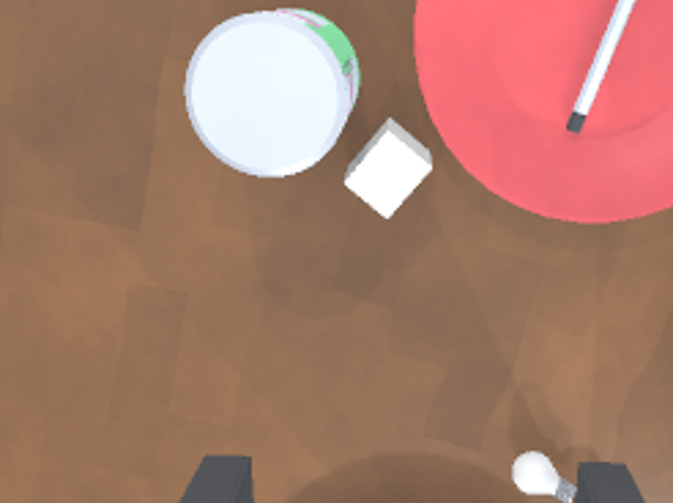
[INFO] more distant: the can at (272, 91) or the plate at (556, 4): The plate.
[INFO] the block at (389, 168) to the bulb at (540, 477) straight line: 232 millimeters.
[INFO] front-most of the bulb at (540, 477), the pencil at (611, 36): The pencil.
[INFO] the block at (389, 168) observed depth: 432 millimeters.
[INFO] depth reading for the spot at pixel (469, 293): 502 millimeters.
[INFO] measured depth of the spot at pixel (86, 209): 506 millimeters.
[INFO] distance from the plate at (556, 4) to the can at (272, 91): 183 millimeters.
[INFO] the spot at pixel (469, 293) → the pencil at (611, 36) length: 176 millimeters.
